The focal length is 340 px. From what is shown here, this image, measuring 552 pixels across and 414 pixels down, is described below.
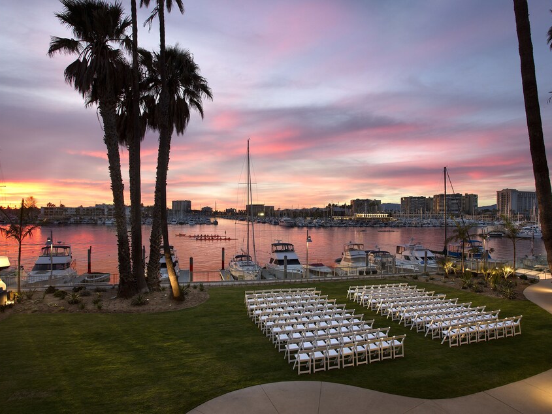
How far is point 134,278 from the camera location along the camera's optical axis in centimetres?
1637

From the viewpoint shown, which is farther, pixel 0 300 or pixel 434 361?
pixel 0 300

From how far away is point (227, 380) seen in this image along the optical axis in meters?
8.45

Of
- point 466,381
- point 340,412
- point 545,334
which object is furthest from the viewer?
point 545,334

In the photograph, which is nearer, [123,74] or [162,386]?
[162,386]

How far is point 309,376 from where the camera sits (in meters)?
8.75

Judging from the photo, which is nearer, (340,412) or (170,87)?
(340,412)

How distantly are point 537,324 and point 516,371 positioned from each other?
580 centimetres

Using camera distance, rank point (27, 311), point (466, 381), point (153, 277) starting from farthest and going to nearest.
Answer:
point (153, 277), point (27, 311), point (466, 381)

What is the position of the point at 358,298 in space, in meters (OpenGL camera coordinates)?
(4.27, -4.68, -17.33)

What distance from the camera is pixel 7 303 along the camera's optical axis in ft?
48.9

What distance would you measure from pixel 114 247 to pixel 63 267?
52.6m

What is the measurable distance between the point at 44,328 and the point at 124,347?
3914 millimetres

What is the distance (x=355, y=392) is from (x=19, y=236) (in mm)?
17240

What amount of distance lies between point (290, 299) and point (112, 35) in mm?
14074

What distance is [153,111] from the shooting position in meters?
18.5

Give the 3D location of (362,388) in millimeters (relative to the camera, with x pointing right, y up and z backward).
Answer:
(2072, -4309, -8017)

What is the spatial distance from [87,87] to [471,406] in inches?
680

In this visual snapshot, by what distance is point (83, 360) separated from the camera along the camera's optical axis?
31.2 feet

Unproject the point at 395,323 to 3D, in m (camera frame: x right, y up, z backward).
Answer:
(4.80, -4.68, -13.48)

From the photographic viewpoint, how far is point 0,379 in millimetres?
8475

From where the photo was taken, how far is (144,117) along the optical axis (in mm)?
18541

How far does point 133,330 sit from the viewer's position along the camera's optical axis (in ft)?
40.2
